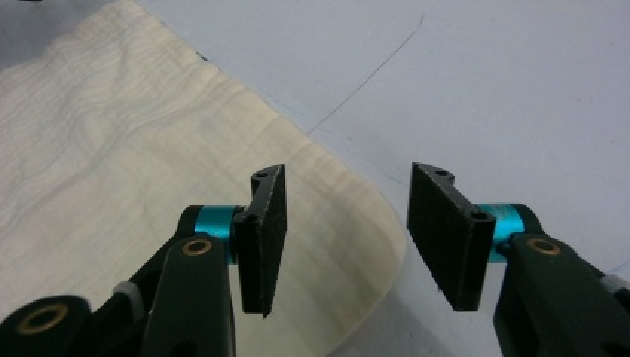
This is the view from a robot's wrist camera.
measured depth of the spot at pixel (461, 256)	2.8 inches
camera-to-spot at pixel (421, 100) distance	6.2 inches
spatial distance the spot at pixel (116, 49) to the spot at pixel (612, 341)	11.0 inches
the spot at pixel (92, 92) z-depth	8.2 inches
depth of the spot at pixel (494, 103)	5.9 inches
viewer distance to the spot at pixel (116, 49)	8.9 inches
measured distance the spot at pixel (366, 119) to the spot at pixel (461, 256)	3.9 inches
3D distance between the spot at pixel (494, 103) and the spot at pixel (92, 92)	9.2 inches
